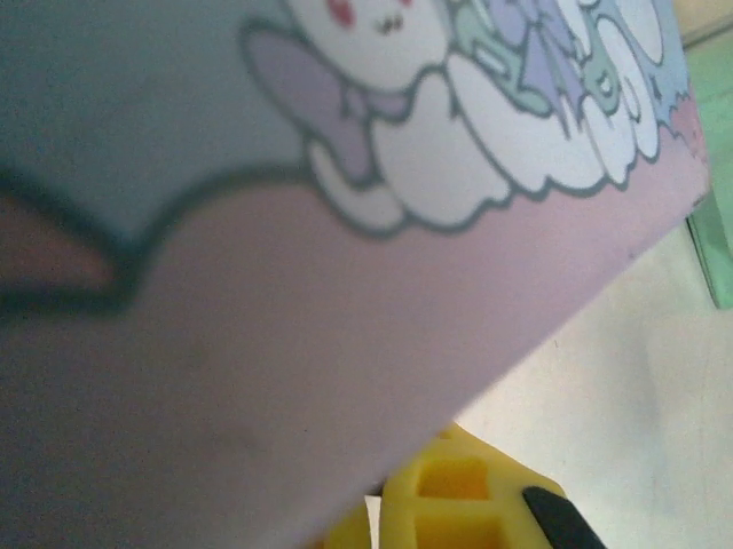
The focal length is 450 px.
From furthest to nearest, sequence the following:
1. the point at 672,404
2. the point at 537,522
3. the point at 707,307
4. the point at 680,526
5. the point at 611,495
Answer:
1. the point at 707,307
2. the point at 672,404
3. the point at 680,526
4. the point at 611,495
5. the point at 537,522

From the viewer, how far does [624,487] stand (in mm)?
219

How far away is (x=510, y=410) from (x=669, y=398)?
20.2 centimetres

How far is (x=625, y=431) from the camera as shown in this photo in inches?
9.13

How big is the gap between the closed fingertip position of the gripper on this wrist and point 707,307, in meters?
0.468

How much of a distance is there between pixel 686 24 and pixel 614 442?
2.027 feet

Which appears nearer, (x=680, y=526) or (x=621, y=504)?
(x=621, y=504)

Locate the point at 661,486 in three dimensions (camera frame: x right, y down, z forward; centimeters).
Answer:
(16.8, 12.3, 25.5)

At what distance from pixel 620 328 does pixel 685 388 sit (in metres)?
0.125

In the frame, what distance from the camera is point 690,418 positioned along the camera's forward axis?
1.043 ft

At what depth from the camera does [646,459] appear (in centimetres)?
24.5

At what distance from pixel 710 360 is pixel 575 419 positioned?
29.2 cm

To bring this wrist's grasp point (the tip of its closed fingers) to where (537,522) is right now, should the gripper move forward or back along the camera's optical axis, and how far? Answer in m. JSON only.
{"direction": "back", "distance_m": 0.038}

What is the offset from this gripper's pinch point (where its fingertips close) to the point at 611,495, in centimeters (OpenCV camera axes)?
(11.1, 6.9, 11.3)

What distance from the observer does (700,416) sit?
1.109 ft

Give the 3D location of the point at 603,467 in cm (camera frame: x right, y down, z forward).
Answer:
(10.9, 9.0, 20.6)

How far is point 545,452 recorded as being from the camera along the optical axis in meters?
0.173

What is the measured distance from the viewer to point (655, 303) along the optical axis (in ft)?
1.017

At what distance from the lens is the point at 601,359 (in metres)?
0.228

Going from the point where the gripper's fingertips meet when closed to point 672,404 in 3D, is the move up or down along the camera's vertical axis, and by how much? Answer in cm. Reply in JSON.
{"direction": "down", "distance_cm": 5.3}

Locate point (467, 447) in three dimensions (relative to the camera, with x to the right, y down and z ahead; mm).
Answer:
(17, 30, 75)

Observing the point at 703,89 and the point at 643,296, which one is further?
the point at 703,89

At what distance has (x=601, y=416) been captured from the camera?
0.706 ft

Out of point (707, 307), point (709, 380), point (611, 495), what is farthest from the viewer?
point (707, 307)

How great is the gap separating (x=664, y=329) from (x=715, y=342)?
0.166 meters

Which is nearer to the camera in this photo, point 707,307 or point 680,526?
point 680,526

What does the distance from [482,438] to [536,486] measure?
8.8 centimetres
